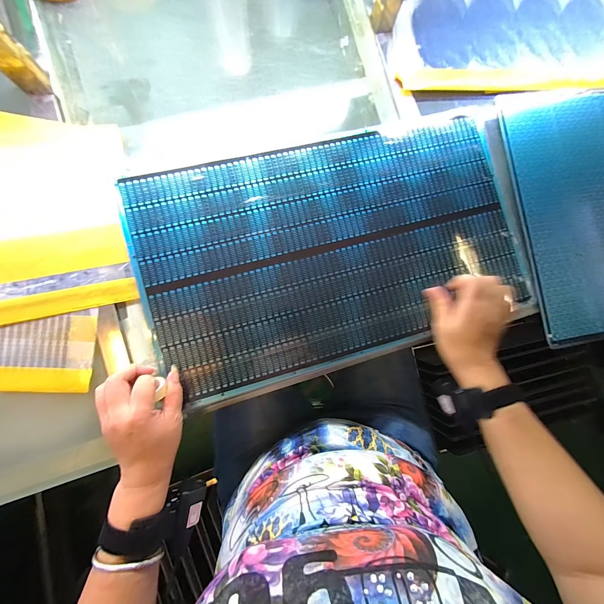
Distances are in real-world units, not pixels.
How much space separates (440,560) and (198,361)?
30.2 cm

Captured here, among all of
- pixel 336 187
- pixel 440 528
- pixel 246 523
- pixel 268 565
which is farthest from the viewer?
pixel 336 187

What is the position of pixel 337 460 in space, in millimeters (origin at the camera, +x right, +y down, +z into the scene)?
(43, 193, 317)

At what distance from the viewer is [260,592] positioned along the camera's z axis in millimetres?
159

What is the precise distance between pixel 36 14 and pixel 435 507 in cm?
81.0

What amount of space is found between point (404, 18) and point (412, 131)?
177 millimetres

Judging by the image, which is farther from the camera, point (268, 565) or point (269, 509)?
point (269, 509)

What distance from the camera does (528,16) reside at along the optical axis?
0.422 metres

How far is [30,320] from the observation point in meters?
0.322

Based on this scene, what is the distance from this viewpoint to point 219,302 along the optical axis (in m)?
0.355

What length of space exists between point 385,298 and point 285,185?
0.218m

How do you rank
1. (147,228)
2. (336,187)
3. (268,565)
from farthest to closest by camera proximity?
(336,187) → (147,228) → (268,565)

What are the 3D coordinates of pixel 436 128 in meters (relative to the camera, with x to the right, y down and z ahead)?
(0.210, -0.271, 0.407)

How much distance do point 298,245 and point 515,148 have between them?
1.278 ft

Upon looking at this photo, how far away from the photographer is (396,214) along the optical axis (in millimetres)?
390

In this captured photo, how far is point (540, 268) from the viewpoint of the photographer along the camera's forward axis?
16.27 inches

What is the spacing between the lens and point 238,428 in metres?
0.454

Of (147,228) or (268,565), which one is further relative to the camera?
(147,228)

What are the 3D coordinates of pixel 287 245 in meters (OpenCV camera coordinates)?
(-0.020, -0.080, 0.371)

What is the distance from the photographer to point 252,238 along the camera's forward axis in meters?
0.365

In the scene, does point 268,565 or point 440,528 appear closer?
point 268,565

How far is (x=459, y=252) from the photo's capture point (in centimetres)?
39.7

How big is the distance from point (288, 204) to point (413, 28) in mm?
342
